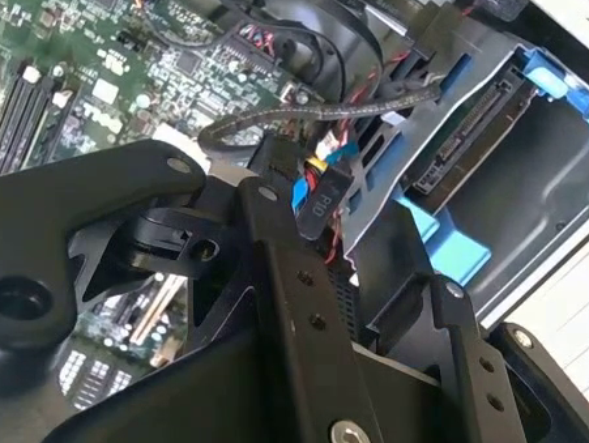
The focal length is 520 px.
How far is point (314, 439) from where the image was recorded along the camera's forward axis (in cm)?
6.3

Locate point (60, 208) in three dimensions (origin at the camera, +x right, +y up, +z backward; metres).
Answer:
(-0.036, 0.002, -0.081)

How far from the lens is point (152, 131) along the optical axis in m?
0.343

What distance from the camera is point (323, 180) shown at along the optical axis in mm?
140

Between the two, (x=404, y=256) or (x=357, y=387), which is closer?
(x=357, y=387)

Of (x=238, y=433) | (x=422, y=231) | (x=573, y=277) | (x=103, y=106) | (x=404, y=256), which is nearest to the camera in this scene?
(x=238, y=433)

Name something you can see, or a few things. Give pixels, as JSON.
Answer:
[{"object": "black wire plug", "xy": [314, 200]}]

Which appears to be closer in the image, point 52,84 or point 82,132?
point 52,84

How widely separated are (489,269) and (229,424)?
20.3 cm

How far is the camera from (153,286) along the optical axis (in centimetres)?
39.8

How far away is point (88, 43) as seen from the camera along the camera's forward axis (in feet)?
1.044

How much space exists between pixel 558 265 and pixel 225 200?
160 millimetres

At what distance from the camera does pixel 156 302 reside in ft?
1.308

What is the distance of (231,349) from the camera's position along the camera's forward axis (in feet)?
0.262

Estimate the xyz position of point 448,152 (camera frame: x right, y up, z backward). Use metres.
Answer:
(0.062, 0.028, -0.205)

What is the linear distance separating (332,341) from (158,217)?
1.74 inches

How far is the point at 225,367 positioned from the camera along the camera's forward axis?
0.249 feet

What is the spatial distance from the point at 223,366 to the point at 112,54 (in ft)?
0.959
